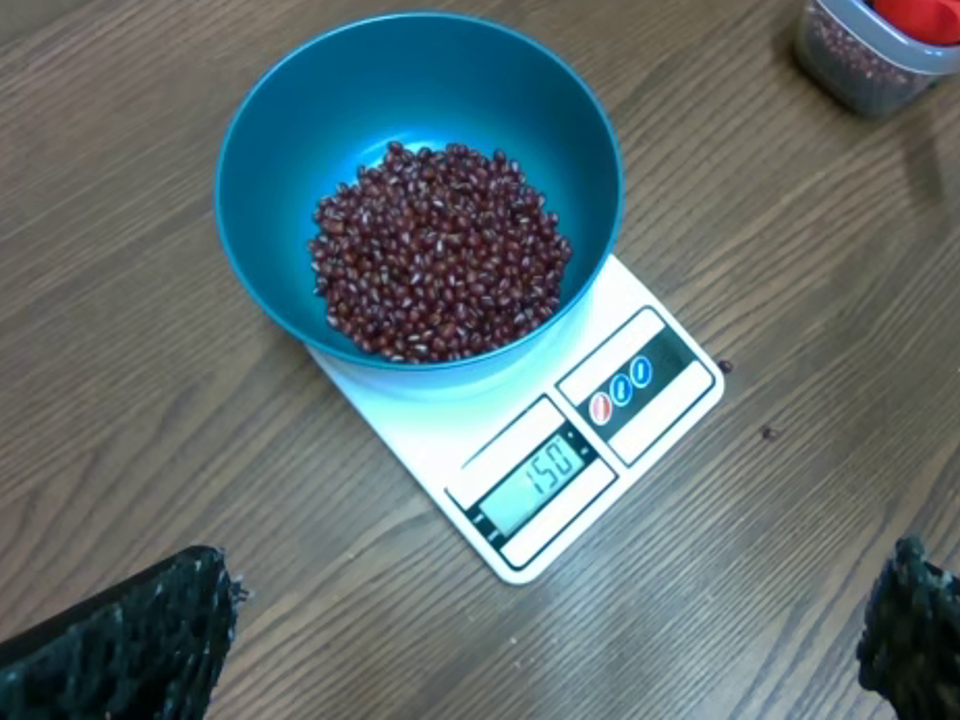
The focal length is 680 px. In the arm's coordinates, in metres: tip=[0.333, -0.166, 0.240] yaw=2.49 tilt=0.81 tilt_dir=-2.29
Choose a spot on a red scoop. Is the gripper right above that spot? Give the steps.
Red scoop: at (942, 5)
Going straight down, the gripper lands at: (523, 591)
Gap right in the image: about 0.225 m
Gap up in the image: about 0.309 m
Image right, in the arm's axes = (cos(yaw), sin(yaw)) = (cos(2.49), sin(2.49)) = (-0.795, 0.606)
Image up, in the arm's axes = (-sin(yaw), cos(yaw)) = (-0.606, -0.795)
Move = gap right * image right + gap up * image up = 0.225 * (-0.795, 0.606) + 0.309 * (-0.606, -0.795) = (-0.366, -0.109) m
New position = tip + move = (0.333, -0.166) + (-0.366, -0.109) = (-0.033, -0.275) m
Distance to move = sqrt((-0.366)^2 + (-0.109)^2) = 0.382 m
Lined up (within 0.02 m)? 0.382 >= 0.02, so no
